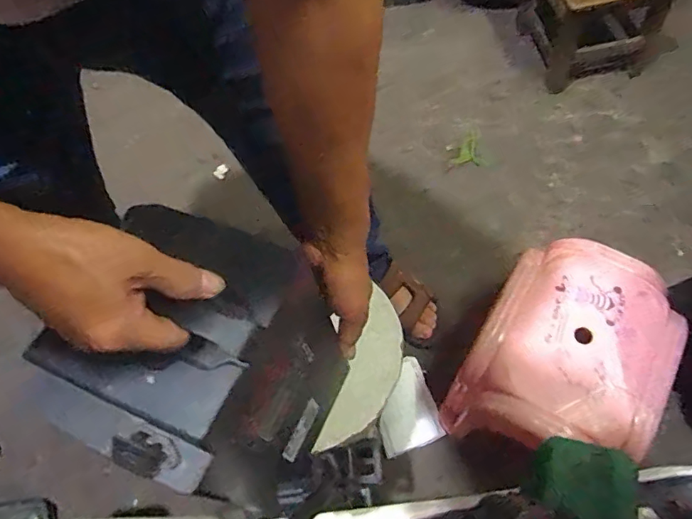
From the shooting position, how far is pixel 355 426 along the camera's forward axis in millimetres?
643

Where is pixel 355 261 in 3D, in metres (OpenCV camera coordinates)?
(0.009, 0.002, 0.433)

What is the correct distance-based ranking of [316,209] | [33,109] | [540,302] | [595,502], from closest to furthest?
[316,209]
[595,502]
[33,109]
[540,302]

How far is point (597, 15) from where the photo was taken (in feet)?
4.015

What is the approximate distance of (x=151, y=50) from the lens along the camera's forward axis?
0.469 m

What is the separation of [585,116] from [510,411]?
83.8cm

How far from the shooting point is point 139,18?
17.23 inches

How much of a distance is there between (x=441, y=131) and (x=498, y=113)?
167 millimetres

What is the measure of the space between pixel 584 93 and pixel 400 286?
0.713m

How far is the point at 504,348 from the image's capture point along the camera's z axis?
69.3 cm

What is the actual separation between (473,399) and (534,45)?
3.185 feet

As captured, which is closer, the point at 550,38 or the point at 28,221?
the point at 28,221

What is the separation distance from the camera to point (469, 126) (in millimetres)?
1163

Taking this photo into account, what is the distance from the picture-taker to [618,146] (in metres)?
1.130

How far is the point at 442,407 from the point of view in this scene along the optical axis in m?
0.853

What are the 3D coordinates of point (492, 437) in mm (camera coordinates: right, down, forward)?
(239, 290, 782)

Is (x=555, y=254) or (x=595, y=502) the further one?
(x=555, y=254)

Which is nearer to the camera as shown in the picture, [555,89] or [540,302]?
[540,302]

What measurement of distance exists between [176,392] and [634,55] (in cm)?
134.1

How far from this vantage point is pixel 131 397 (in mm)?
341

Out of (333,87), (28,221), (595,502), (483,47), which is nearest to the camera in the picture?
(28,221)

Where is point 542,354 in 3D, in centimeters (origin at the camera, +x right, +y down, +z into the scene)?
(27.7, 13.4, 67.1)

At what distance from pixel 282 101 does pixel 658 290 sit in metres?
0.633
